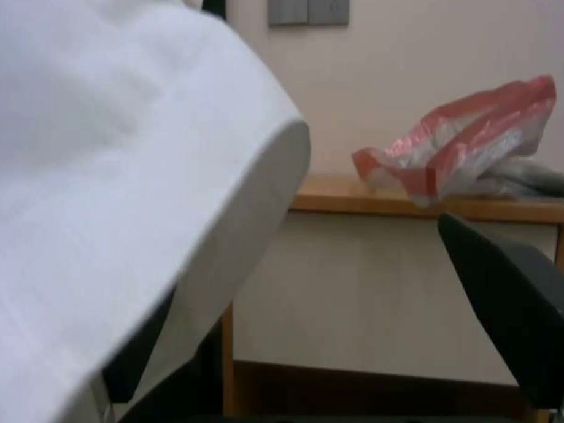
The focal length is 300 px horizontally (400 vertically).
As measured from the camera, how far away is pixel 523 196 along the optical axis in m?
0.33

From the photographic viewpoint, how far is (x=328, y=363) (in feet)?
1.20

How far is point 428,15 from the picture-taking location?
60.6cm

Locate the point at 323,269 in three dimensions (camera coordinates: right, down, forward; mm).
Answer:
(48, 50, 349)

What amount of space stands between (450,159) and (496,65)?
47.8 cm

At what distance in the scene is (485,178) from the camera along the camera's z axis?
1.032 feet

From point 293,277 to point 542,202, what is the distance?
0.27m

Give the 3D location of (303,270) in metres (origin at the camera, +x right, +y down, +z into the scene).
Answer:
(0.025, 0.052, 0.352)

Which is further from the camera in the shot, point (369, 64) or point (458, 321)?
point (369, 64)

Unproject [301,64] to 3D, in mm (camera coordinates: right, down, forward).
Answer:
(43, -241, 653)

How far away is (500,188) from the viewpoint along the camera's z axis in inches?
12.77

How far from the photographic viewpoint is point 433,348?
0.35m

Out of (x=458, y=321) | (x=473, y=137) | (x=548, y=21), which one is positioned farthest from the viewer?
(x=548, y=21)

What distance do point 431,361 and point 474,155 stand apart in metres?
0.19

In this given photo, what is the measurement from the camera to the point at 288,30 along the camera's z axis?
0.65 meters

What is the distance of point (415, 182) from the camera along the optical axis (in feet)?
0.88

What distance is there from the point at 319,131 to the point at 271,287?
375 mm

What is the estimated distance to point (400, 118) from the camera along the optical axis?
634mm

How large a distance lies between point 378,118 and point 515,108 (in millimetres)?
369

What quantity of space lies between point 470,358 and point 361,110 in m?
0.42

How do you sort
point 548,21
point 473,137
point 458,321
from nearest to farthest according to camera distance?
point 473,137 < point 458,321 < point 548,21

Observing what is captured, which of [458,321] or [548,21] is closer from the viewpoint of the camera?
[458,321]
